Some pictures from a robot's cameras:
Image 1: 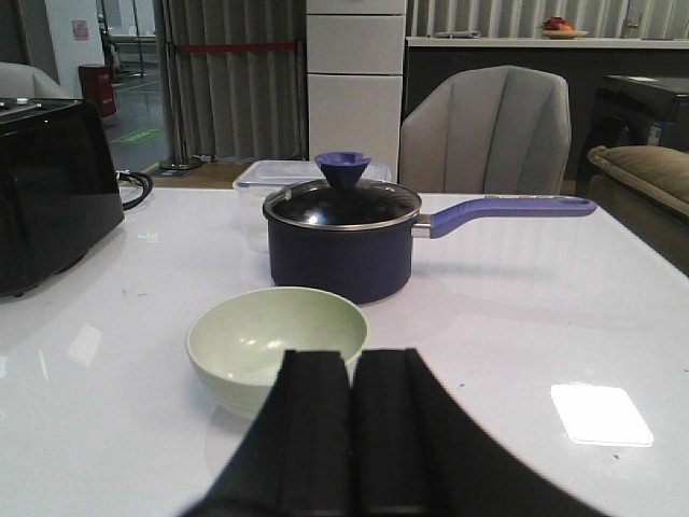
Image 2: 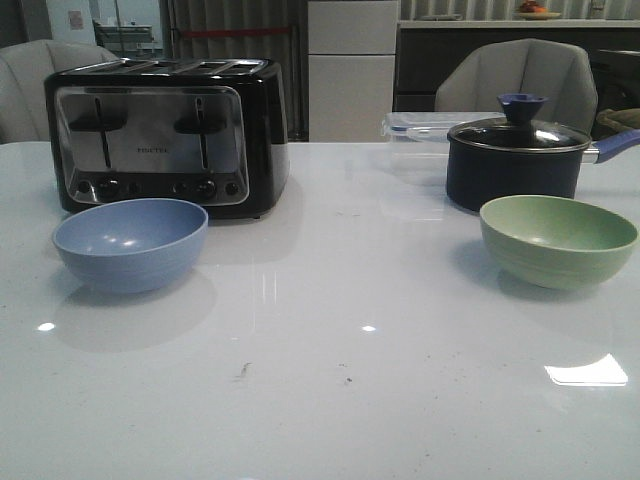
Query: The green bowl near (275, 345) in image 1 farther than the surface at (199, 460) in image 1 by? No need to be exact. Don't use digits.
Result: Eleven centimetres
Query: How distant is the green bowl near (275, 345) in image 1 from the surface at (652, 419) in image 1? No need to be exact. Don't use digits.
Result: Thirty centimetres
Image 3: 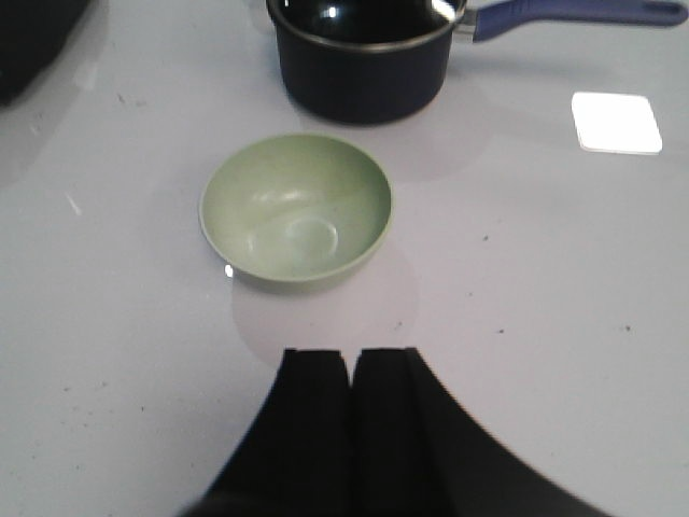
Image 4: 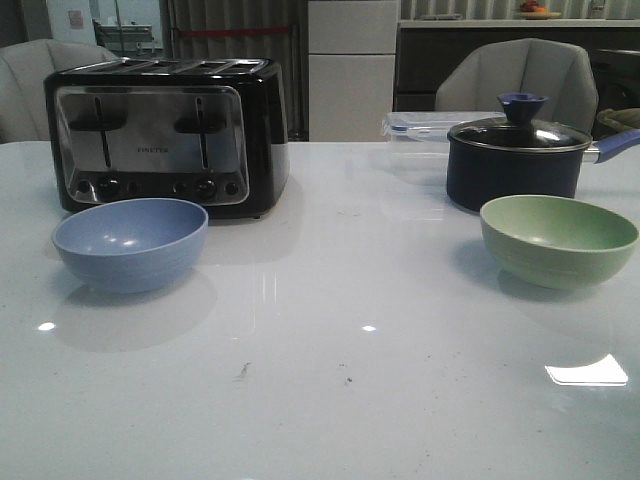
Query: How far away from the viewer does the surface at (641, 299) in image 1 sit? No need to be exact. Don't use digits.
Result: Fifty-seven centimetres
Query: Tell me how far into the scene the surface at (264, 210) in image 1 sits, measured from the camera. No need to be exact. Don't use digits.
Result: Fifty-six centimetres
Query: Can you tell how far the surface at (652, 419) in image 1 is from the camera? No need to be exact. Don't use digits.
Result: Thirty-nine centimetres
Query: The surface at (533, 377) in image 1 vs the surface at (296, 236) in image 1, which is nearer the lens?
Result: The surface at (533, 377) in image 1
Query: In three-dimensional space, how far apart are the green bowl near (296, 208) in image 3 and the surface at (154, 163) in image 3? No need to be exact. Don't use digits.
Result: Fourteen centimetres
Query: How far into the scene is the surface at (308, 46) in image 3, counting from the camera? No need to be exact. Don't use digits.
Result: Forty-three centimetres
